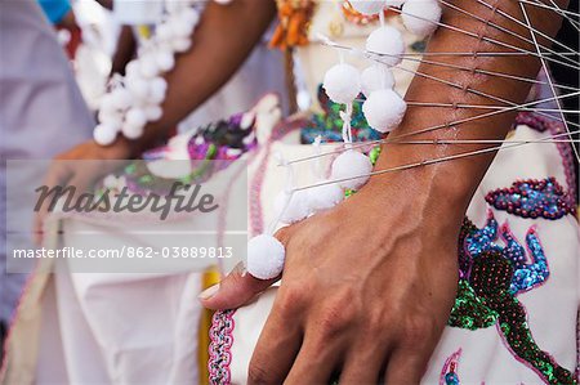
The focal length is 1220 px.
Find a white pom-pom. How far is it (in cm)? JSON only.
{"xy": [264, 256], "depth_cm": 66.9}
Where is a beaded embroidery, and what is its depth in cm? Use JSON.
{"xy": [534, 198], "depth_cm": 74.6}
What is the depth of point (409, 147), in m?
0.679
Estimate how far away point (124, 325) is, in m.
0.897
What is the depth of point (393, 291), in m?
0.642
